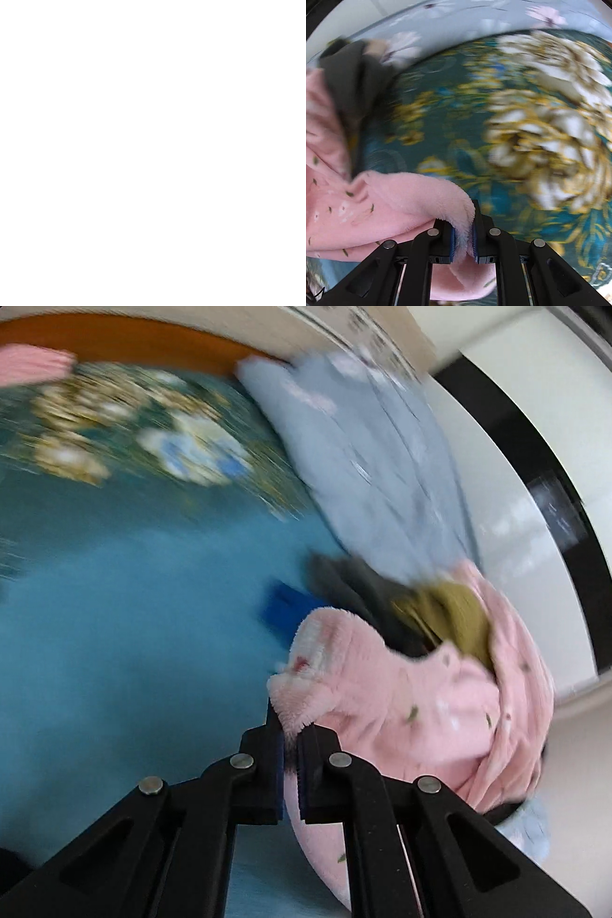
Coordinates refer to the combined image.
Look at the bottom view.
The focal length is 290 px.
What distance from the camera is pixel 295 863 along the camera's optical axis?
0.217 meters

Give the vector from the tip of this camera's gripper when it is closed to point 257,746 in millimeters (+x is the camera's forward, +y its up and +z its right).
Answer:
(-40, -1, -5)

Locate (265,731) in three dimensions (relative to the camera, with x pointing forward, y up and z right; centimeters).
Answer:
(9.7, -4.3, -1.4)

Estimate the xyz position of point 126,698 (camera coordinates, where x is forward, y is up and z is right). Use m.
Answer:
(0.199, -0.070, -0.147)

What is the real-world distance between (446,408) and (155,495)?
1462 mm

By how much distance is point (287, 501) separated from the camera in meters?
0.491

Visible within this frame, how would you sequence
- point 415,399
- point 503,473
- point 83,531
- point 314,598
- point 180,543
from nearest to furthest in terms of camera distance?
point 83,531, point 180,543, point 314,598, point 415,399, point 503,473

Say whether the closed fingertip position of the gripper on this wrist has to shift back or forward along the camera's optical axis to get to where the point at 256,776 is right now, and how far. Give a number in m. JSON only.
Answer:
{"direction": "back", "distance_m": 0.053}

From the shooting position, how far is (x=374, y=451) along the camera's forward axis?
614 millimetres

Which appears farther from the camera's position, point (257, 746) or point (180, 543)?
point (180, 543)

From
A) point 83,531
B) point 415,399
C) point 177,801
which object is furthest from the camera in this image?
point 415,399

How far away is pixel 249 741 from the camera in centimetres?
9.1

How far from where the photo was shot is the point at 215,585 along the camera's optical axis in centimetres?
31.3

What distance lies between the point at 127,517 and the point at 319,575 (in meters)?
0.261

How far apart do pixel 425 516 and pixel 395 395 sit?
379mm

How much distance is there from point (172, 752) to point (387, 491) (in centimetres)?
65.3

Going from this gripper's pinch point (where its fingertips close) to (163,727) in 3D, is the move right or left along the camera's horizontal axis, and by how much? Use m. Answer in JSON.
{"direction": "left", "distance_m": 0.109}

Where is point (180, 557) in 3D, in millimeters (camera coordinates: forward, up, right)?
(297, 63, -138)

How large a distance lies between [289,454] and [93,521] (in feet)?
1.445

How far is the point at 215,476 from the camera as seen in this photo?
399mm

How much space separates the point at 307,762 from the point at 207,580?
0.265 meters

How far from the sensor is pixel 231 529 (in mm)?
370

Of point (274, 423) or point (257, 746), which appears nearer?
point (257, 746)

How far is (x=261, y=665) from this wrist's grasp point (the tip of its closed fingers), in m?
0.184

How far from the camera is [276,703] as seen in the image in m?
0.110

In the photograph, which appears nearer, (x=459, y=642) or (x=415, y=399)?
(x=459, y=642)

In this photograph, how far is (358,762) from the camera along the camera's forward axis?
0.077 meters
